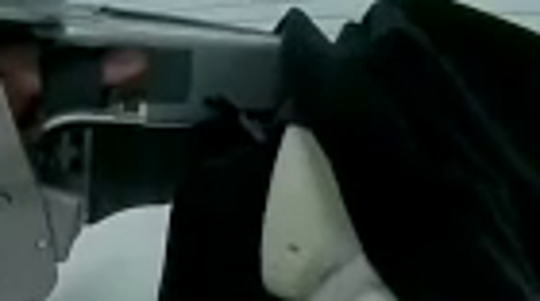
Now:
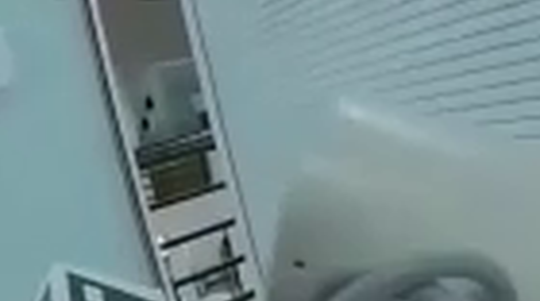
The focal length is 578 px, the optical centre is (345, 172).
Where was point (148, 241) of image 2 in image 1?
out of view
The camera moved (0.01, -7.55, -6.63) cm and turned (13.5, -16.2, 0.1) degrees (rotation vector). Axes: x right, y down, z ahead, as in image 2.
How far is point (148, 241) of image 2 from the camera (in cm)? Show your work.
In image 1: out of view, so can't triangulate
Depth by eye ≈ 204.7 cm
